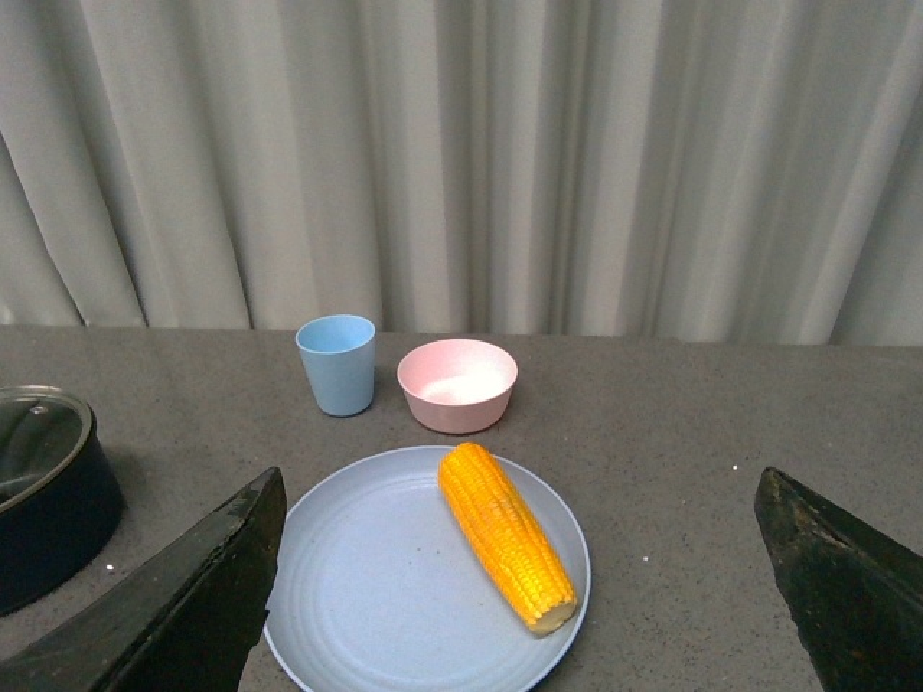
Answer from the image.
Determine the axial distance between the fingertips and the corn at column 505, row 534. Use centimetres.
20.0 centimetres in the pointing direction.
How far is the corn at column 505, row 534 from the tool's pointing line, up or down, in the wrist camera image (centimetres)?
Roughly 23.1 centimetres down.
